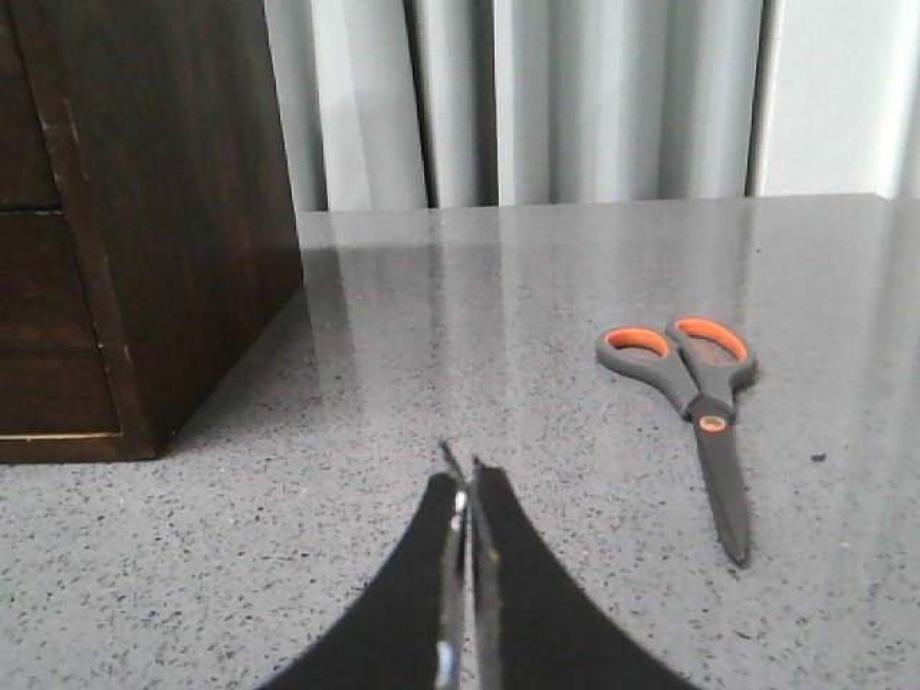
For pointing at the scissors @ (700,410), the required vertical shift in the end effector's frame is down.
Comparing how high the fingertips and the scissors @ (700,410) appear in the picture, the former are lower.
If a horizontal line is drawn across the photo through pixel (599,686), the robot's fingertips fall above it.
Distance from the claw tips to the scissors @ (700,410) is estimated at 224 millimeters.
